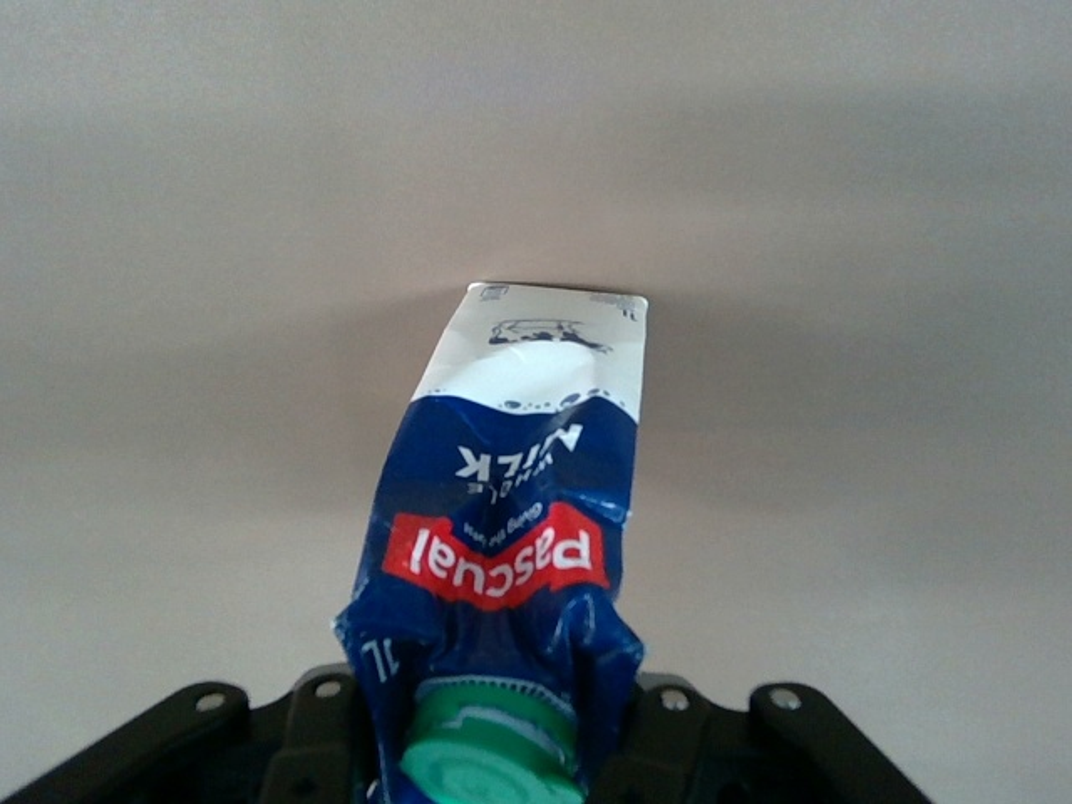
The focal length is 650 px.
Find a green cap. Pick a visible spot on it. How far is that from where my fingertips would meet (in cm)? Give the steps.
Where the fingertips would meet: at (497, 640), depth ≈ 16.4 cm
Green cap: at (489, 744), depth ≈ 11.0 cm
Forward = object depth - fingertip depth = 11.0 - 16.4 = -5.4 cm
Right of the fingertips ≈ 0.2 cm
Down from the fingertips ≈ -0.2 cm
Distance = √(forward² + right² + down²) = √((-5.4)² + 0.2² + (-0.2)²) = 5.4 cm
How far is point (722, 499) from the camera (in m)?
0.325
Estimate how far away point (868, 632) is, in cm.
37.1
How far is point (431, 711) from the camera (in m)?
0.115
